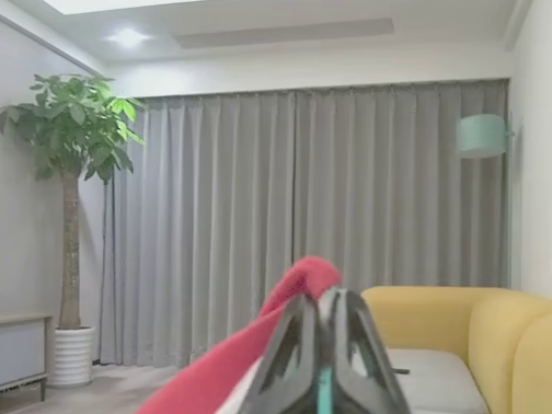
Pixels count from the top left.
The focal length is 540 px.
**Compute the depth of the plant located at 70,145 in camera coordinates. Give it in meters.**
About 3.574 meters

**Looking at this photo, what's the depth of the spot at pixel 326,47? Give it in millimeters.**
About 4033 millimeters

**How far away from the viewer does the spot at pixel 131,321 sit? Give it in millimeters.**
About 4190 millimeters

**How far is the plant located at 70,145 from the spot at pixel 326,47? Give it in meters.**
About 1.888 meters

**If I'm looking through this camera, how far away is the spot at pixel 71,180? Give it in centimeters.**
About 370.5 centimeters

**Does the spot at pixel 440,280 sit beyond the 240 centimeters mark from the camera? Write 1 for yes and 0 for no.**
1

